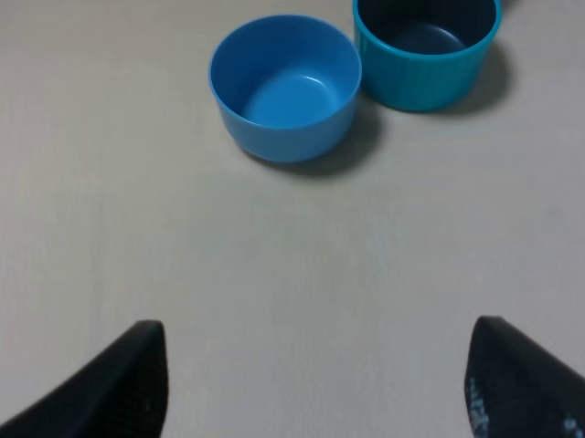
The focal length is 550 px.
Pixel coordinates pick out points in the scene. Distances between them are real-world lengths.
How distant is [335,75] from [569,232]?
211 mm

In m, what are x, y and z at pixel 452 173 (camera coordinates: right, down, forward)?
(0.118, -0.037, 0.421)

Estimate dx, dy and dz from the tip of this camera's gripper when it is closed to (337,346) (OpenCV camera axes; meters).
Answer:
(0.023, 0.050, 0.234)

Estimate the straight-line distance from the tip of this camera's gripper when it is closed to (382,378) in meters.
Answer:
0.239

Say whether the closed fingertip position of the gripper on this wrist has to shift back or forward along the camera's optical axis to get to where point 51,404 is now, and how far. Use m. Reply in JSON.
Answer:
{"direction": "back", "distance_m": 0.037}

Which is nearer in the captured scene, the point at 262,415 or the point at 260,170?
the point at 262,415

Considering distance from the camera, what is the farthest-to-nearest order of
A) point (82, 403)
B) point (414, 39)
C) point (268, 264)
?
point (414, 39), point (268, 264), point (82, 403)

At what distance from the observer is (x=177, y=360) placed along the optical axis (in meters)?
0.354

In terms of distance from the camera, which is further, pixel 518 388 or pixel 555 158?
pixel 555 158

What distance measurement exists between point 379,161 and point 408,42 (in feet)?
0.421

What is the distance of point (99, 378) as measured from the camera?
0.094 m

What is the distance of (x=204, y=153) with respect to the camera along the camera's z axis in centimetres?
43.4

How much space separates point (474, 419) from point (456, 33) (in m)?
0.427

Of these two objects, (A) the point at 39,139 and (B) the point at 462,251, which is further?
(A) the point at 39,139

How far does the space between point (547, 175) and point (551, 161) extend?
1.4 cm

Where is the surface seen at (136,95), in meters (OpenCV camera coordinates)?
(-0.134, -0.106, 0.464)

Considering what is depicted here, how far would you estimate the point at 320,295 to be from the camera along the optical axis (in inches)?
14.75

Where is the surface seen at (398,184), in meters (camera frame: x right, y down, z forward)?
(0.076, -0.029, 0.417)

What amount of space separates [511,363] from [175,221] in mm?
332

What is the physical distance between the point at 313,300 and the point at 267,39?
8.26 inches

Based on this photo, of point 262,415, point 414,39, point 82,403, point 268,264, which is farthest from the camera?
point 414,39

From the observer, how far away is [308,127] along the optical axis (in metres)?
0.376

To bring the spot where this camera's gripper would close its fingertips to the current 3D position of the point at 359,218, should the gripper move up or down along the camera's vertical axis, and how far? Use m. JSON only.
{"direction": "up", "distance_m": 0.033}

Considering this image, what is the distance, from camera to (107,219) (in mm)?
407

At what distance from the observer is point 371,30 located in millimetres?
477

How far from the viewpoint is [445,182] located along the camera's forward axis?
417 millimetres

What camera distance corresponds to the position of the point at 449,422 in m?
0.334
